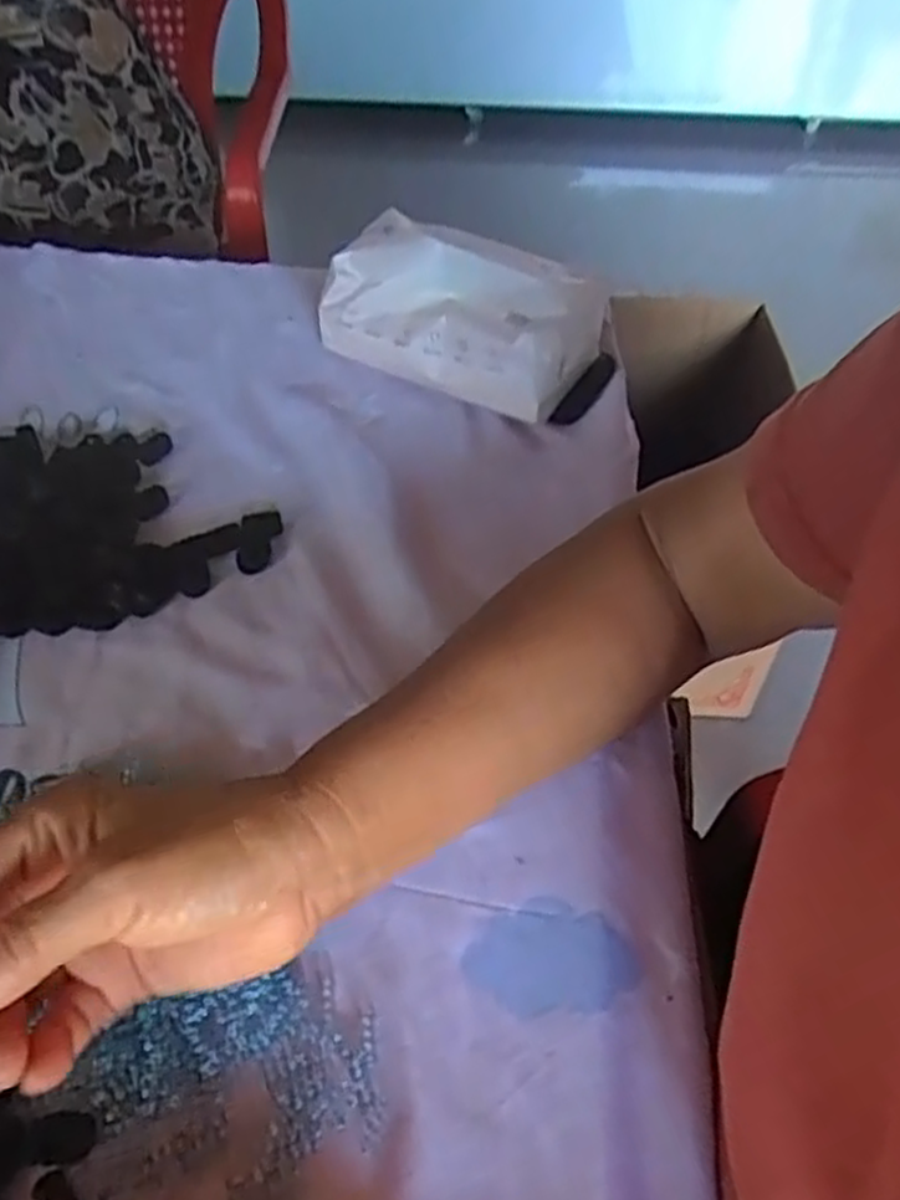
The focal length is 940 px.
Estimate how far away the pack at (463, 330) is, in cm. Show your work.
Edge pixels: (330, 262), (597, 359)
Real size ≈ 18.2 cm
Apparent size = sqrt((597 - 330)^2 + (359 - 262)^2) = 284 px
Depth = focal length * real size / apparent size = 940 * 18.2 / 284 = 60.2 cm
